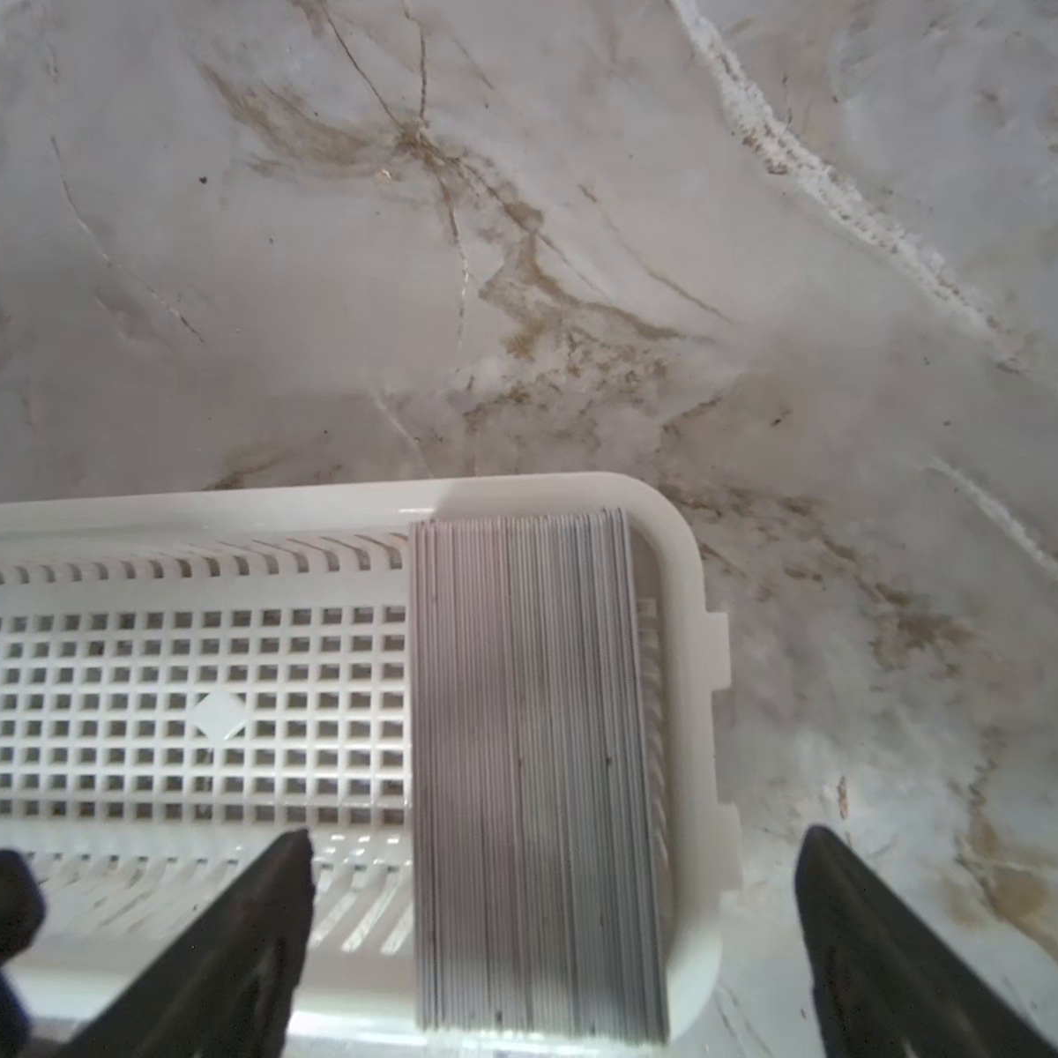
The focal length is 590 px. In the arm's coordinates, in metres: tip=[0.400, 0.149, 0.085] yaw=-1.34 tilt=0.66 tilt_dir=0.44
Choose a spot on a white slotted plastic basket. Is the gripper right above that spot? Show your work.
White slotted plastic basket: at (100, 685)
Going straight down, the gripper lands at: (568, 844)
Gap right in the picture: about -0.149 m
Gap up in the picture: about 0.020 m
Picture right, in the arm's axes = (cos(yaw), sin(yaw)) = (cos(-1.34), sin(-1.34)) = (0.229, -0.973)
Picture up, in the arm's axes = (-sin(yaw), cos(yaw)) = (0.973, 0.229)
Move = gap right * picture right + gap up * picture up = -0.149 * (0.229, -0.973) + 0.020 * (0.973, 0.229) = (-0.015, 0.150) m
Target = tip + move = (0.400, 0.149) + (-0.015, 0.150) = (0.385, 0.299) m
Length of the move = sqrt((-0.015)^2 + 0.150^2) = 0.151 m
Lined up (within 0.02 m)? 0.151 >= 0.02, so no
